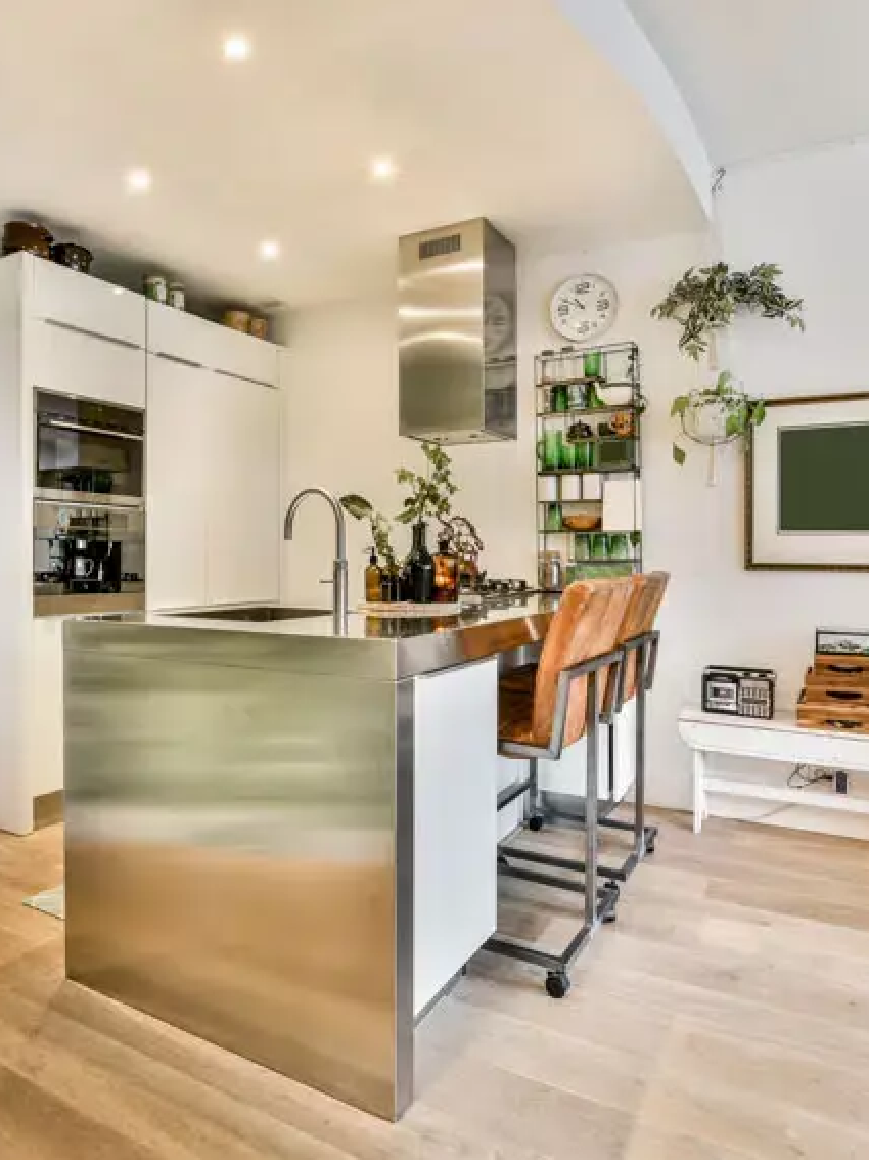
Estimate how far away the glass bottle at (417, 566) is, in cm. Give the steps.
Endpoints: (419, 521), (419, 603)
Real span ≈ 23.9 cm
Span in pixels = 603 - 521 = 82 px
Focal length ≈ 800 px
Distance = focal length * real span / span in pixels = 800 * 23.9 / 82 = 233.2 cm
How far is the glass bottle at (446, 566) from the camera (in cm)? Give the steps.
Endpoints: (446, 532), (445, 602)
Real span ≈ 21.4 cm
Span in pixels = sqrt((446 - 445)^2 + (602 - 532)^2) = 70 px
Distance = focal length * real span / span in pixels = 800 * 21.4 / 70 = 244.6 cm
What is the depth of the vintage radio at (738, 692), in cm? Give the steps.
Endpoints: (701, 692), (775, 692)
Real span ≈ 30.5 cm
Span in pixels = 775 - 701 = 74 px
Distance = focal length * real span / span in pixels = 800 * 30.5 / 74 = 329.7 cm
